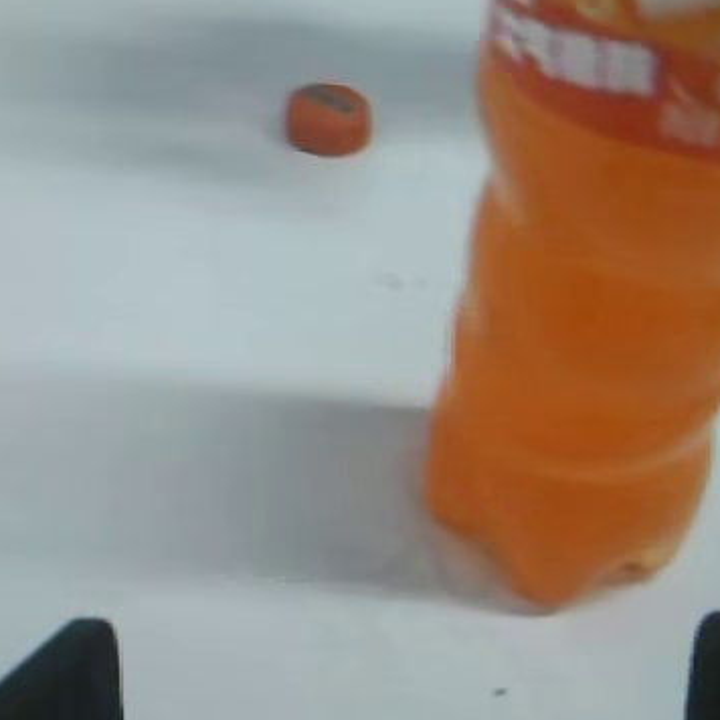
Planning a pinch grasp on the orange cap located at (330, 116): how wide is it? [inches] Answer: 1.1 in
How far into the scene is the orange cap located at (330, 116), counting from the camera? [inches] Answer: 13.1 in
